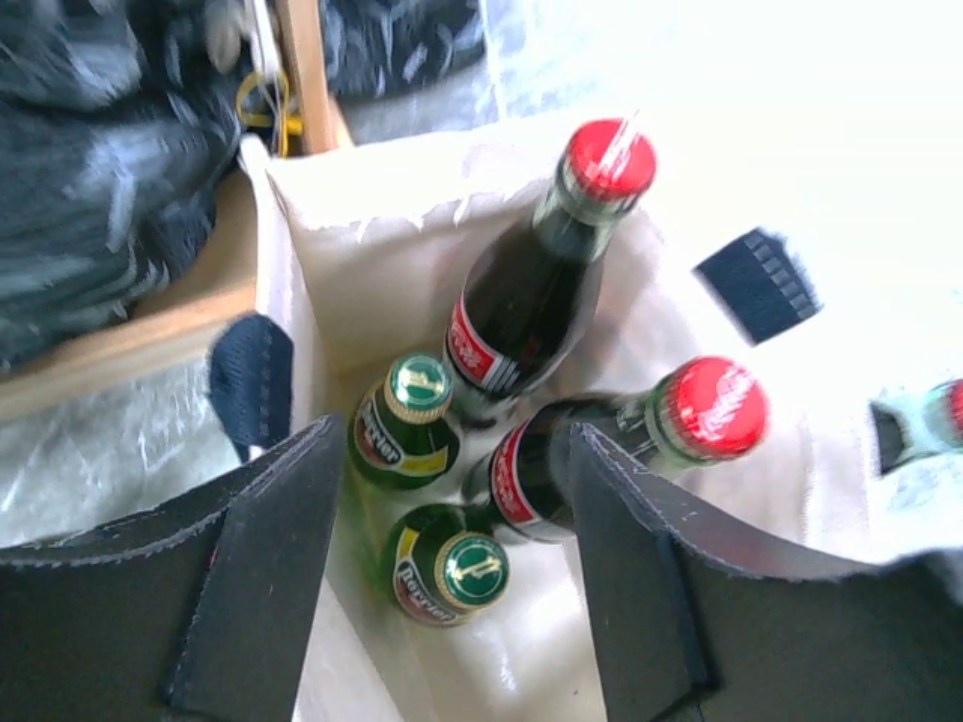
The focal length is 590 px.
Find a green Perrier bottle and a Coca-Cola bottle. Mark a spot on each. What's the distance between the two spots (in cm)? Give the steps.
Green Perrier bottle: pixel (446, 570), depth ~ 22.1 cm
Coca-Cola bottle: pixel (530, 297), depth ~ 23.5 cm
Difference in the image plane ~ 11.0 cm
Depth difference = 23.5 - 22.1 = 1.4 cm
Total distance = sqrt(difference in the image plane**2 + depth difference**2) = sqrt(11.0**2 + 1.4**2) = 11.1 cm
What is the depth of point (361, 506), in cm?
37.9
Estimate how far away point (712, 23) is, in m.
0.605
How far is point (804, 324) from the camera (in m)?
0.193
